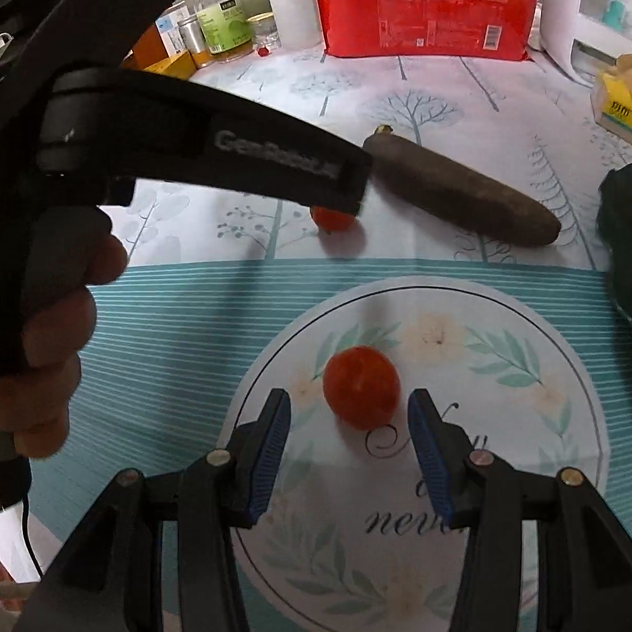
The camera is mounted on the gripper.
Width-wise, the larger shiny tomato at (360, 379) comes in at 3.1 cm.
